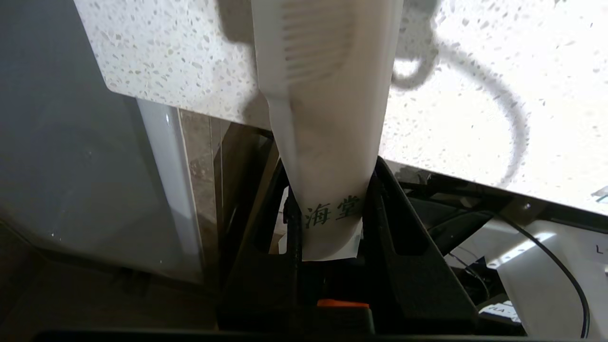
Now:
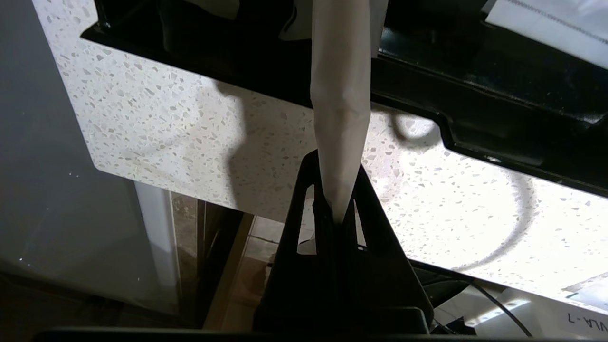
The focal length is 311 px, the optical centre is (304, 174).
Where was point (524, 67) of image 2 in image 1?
out of view
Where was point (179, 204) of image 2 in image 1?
[195, 167]
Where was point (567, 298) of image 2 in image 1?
[597, 202]
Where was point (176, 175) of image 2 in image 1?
[187, 87]
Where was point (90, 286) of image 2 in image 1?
[118, 259]
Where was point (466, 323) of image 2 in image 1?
[488, 264]
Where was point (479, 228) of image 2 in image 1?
[499, 121]
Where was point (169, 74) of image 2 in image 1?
out of view
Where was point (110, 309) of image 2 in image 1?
[138, 281]
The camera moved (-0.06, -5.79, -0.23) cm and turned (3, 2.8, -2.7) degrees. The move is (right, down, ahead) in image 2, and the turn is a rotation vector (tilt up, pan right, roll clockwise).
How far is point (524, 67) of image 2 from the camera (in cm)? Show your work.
Match in image 1: out of view, so can't triangulate
Depth by eye ≈ 12.3 cm
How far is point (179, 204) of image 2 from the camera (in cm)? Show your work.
Match in image 1: (195, 167)
Lens distortion: small
With the camera's turn undone = (195, 167) rotated by (-3, -2.8, 2.7) degrees = (178, 178)
Disparity in y = 178 − 204 = -26 px
Pixels from centre = 178 − 174 = 4 px
Depth = (focal length × move down − pixels from centre × move ahead) / disparity = (311 × (-5.79) − 4 × (-0.23)) / (-26) = (-1800.69 − (-0.92)) / (-26) = -1799.77 / (-26) = 69.2 cm
